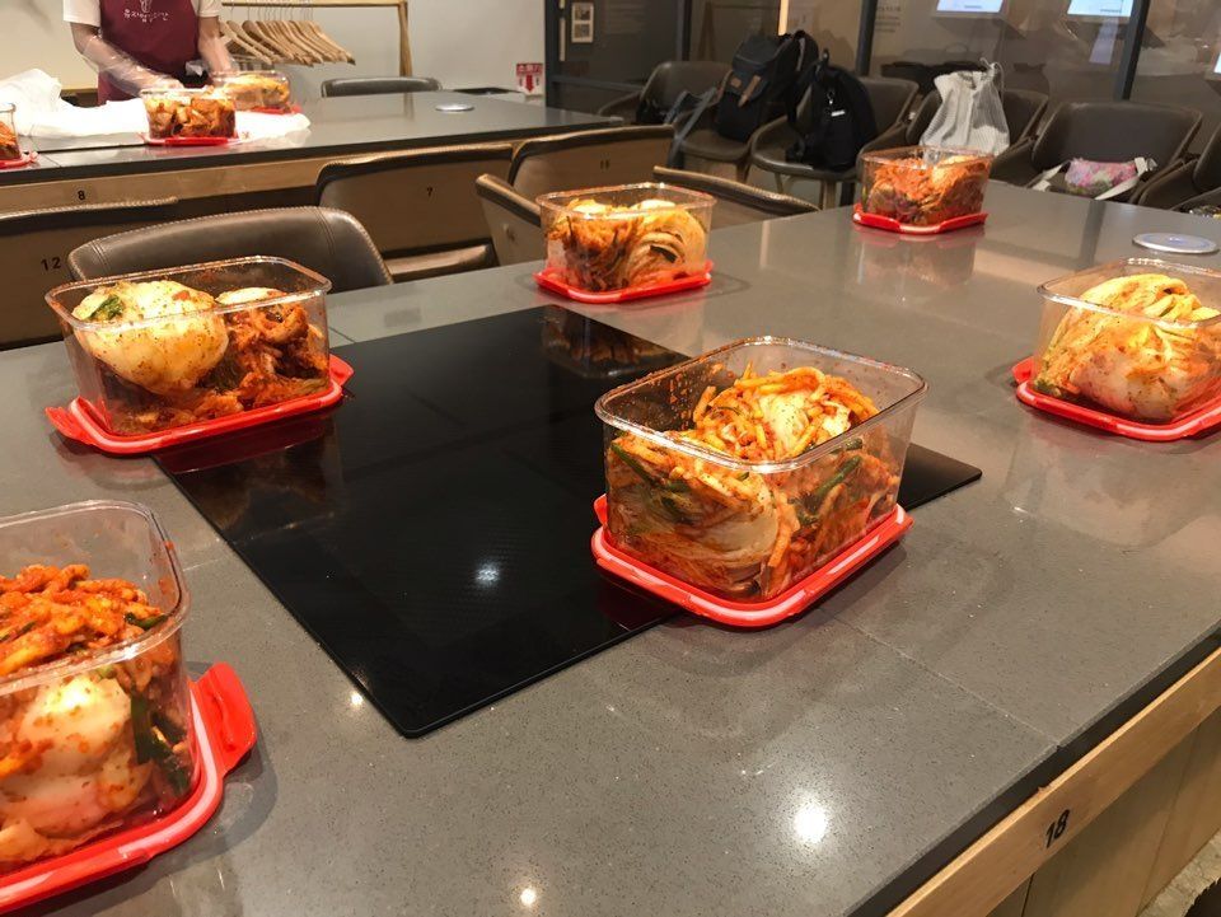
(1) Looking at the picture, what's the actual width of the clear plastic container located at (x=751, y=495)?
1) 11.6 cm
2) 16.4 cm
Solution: 2
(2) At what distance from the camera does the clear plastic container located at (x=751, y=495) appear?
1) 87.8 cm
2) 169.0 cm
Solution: 1
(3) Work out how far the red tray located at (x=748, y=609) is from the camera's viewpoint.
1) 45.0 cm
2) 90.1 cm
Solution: 2
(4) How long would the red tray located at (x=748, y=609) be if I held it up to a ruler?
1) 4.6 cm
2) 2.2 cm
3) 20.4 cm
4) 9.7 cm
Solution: 3
